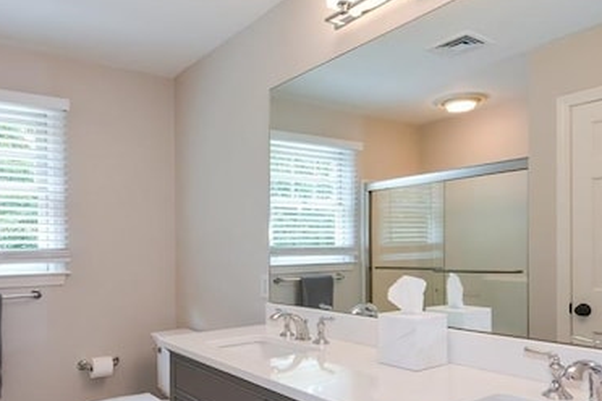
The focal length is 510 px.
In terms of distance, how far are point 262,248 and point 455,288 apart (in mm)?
1034

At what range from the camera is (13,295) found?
2.59 metres

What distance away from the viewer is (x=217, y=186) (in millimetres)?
2782

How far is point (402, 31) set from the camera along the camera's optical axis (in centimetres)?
183

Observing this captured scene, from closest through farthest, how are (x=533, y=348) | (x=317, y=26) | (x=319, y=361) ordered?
(x=533, y=348) < (x=319, y=361) < (x=317, y=26)

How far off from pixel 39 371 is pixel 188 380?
132cm

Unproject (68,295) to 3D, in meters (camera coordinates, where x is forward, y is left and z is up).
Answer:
(2.77, 1.33, -0.54)

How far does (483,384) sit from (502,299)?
0.90ft

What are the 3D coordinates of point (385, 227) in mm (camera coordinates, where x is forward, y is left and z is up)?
(1936, -315, -107)

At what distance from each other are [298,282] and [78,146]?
62.3 inches

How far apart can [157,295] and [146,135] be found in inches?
39.6

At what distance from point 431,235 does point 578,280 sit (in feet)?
1.62

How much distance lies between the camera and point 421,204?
5.88 feet

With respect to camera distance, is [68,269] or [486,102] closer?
[486,102]

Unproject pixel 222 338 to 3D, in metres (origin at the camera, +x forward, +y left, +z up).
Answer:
(2.04, 0.33, -0.58)

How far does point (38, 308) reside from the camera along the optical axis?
2.67 metres

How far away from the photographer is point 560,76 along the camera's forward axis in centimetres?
144

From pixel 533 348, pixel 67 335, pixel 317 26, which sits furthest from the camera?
pixel 67 335

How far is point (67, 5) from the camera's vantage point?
7.66 feet

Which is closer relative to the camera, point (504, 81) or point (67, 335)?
point (504, 81)

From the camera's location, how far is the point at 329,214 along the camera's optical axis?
7.16 ft

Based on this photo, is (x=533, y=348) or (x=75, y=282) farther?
(x=75, y=282)

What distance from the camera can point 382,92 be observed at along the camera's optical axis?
76.1 inches
